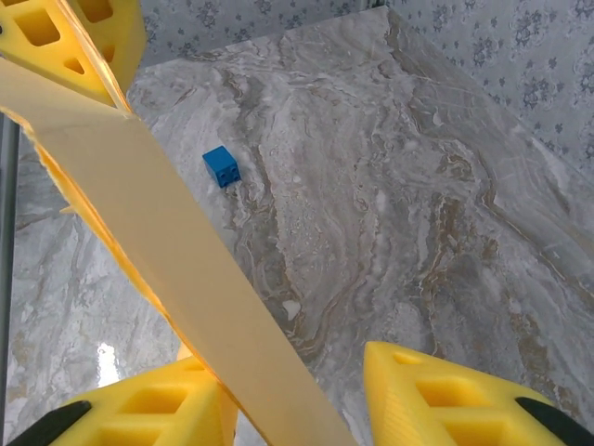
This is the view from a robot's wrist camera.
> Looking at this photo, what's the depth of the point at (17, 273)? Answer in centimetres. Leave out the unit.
42.6
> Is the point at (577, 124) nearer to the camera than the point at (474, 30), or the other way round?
point at (577, 124)
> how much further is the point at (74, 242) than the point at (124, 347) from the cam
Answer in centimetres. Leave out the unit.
7.4
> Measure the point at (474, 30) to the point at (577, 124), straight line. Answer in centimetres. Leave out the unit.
22.2
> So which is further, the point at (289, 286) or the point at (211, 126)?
point at (211, 126)
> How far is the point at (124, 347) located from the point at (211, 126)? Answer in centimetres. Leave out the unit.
33.3
